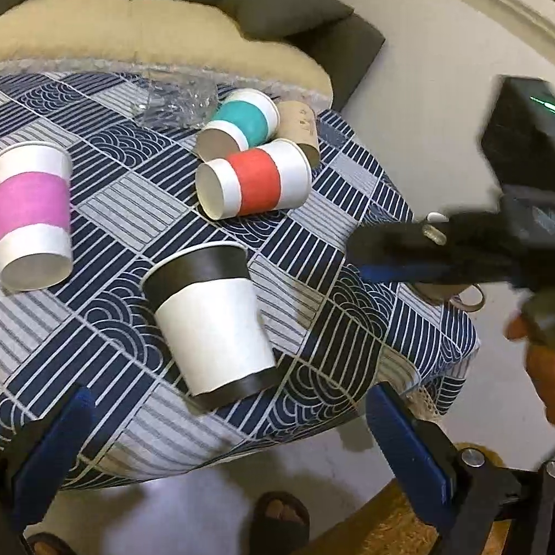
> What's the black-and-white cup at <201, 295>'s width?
About 5.9 centimeters across.
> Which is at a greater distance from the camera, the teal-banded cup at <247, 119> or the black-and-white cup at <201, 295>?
My answer is the teal-banded cup.
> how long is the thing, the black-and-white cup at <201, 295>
around 9.2 centimeters
